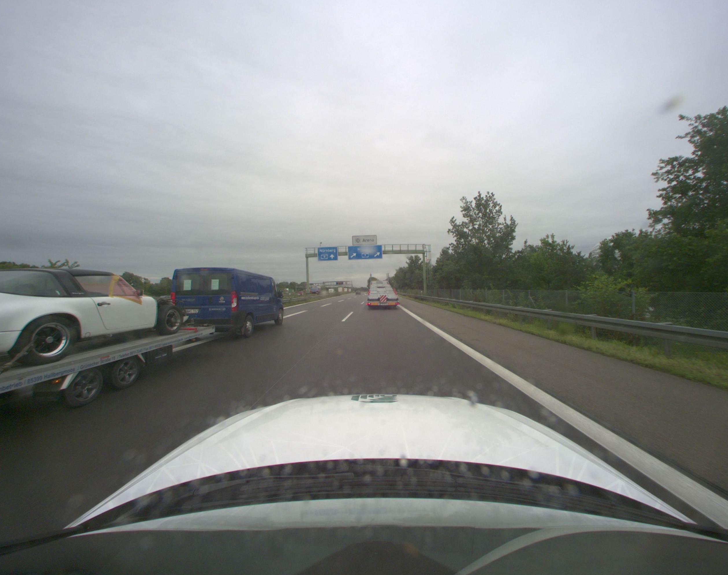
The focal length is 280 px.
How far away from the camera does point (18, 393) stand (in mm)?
3157

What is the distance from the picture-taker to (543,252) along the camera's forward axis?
27.3m

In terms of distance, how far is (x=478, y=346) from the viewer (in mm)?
7213

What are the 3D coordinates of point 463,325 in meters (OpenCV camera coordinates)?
(4.11, 1.55, 11.43)

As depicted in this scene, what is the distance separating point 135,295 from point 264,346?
332 cm

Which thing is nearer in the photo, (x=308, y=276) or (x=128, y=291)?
(x=128, y=291)

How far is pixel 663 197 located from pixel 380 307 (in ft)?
54.8

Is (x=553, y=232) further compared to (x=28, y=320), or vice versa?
(x=553, y=232)

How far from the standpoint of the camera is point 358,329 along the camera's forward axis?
34.7ft

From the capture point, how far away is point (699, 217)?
41.8ft

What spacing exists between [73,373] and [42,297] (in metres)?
1.03

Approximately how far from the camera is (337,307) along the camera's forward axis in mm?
25072

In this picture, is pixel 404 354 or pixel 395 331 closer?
pixel 404 354

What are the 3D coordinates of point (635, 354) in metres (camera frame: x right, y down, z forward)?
(5.67, 1.38, 5.69)

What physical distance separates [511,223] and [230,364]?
1120 inches

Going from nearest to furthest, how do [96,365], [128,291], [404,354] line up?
[96,365] < [404,354] < [128,291]

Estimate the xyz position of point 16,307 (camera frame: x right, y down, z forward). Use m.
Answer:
(-4.07, 0.23, 3.38)

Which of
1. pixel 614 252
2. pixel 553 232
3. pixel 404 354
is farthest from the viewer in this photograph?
pixel 614 252

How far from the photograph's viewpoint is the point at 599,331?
31.5 ft

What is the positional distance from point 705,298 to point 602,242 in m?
35.4

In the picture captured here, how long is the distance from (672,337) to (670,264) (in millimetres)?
9718

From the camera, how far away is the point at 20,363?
3.67m

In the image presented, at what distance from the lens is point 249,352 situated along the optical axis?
7.07m
